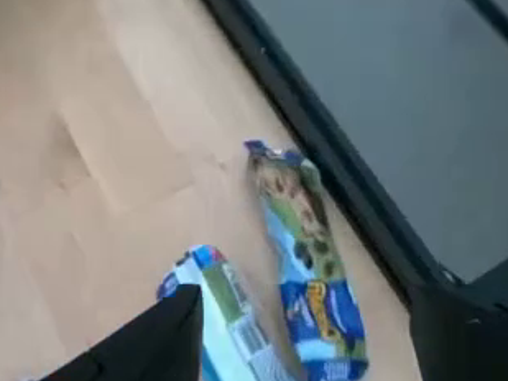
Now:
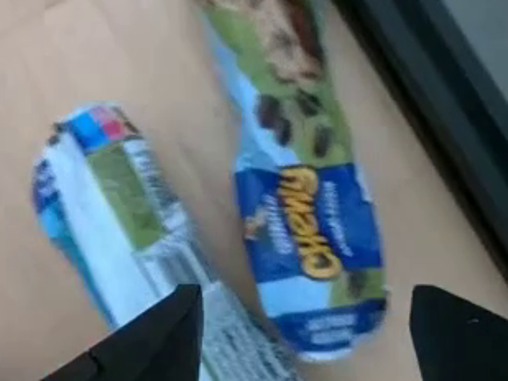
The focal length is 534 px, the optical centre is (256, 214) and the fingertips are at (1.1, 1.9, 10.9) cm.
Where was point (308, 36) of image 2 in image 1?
[319, 213]
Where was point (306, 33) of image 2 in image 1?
[318, 211]
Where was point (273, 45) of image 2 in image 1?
[302, 216]
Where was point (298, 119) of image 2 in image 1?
[316, 255]
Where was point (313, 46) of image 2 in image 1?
[322, 218]
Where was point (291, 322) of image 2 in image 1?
[315, 366]
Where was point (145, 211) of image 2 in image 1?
[233, 302]
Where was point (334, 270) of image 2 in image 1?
[337, 338]
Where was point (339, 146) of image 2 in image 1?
[338, 271]
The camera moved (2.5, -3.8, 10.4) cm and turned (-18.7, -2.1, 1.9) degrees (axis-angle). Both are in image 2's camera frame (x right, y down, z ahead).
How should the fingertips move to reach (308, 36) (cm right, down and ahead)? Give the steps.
In image 1: (319, 213)
Lens distortion: small
Without the rotation = (319, 213) rotated by (18.7, 2.1, -1.9) degrees = (340, 29)
Parallax in x = 340 - 308 = 32 px
Pixels from centre = 340 - 256 = 84 px
Depth = (focal length * move right - pixels from centre * move ahead) / parallax = (534 * 2.5 - 84 * 10.4) / 32 = (1335 - 873.6) / 32 = 461.4 / 32 = 14.4 cm
Right of the camera = (x - centre x) * depth / focal length = (308 - 256) * 14.4 / 534 = 1.4 cm
Down from the camera = (y - centre y) * depth / focal length = (36 - 214) * 14.4 / 534 = -4.8 cm
Offset = (right, down, depth) - fingertips = (1.4, -4.8, 14.4) - (1.1, 1.9, 10.9) = (0.3, -6.7, 3.5) cm
Between the fingers? no
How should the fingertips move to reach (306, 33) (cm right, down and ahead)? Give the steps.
In image 1: (318, 211)
Lens distortion: small
Without the rotation = (318, 211) rotated by (18.7, 2.1, -1.9) degrees = (339, 27)
Parallax in x = 339 - 306 = 33 px
Pixels from centre = 339 - 256 = 83 px
Depth = (focal length * move right - pixels from centre * move ahead) / parallax = (534 * 2.5 - 83 * 10.4) / 33 = (1335 - 863.2) / 33 = 471.8 / 33 = 14.3 cm
Right of the camera = (x - centre x) * depth / focal length = (306 - 256) * 14.3 / 534 = 1.3 cm
Down from the camera = (y - centre y) * depth / focal length = (33 - 214) * 14.3 / 534 = -4.8 cm
Offset = (right, down, depth) - fingertips = (1.3, -4.8, 14.3) - (1.1, 1.9, 10.9) = (0.2, -6.7, 3.4) cm
Between the fingers? no
